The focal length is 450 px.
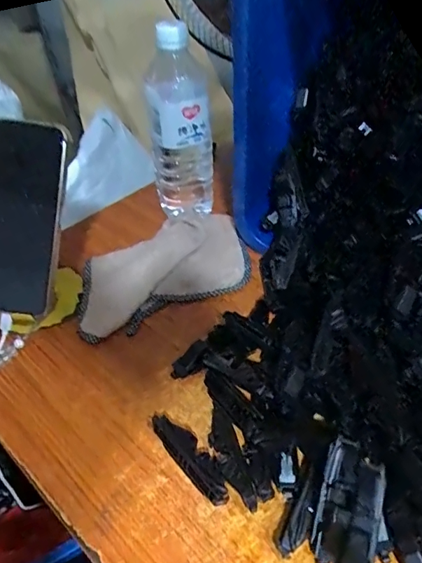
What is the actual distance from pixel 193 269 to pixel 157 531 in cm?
25.0

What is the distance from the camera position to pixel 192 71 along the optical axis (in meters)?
0.477

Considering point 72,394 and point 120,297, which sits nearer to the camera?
point 72,394

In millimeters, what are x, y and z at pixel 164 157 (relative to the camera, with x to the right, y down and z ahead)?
(-50, -135, 493)

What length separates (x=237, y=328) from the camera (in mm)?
395

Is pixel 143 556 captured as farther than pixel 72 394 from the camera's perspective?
No

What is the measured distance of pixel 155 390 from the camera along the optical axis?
15.16 inches

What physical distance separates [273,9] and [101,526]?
417 mm

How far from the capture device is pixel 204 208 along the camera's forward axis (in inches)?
22.98

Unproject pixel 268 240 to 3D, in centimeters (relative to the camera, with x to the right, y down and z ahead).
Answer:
(6.1, -4.3, 48.3)

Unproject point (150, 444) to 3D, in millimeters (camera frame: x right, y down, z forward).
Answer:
(-46, 124, 345)

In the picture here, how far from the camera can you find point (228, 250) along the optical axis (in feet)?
1.634

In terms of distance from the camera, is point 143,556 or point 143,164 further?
point 143,164

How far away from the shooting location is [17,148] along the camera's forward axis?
41.7 centimetres

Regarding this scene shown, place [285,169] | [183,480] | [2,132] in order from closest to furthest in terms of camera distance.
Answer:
1. [183,480]
2. [2,132]
3. [285,169]

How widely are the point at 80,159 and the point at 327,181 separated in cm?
46.8

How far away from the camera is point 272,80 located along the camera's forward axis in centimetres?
42.2

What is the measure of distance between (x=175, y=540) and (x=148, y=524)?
0.069ft

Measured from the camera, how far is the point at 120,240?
1.845 feet

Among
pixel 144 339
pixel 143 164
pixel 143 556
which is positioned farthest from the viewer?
pixel 143 164

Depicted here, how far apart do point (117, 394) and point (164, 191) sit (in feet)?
0.836

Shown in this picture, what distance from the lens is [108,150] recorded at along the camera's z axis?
33.22 inches

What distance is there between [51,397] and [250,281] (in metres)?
0.223
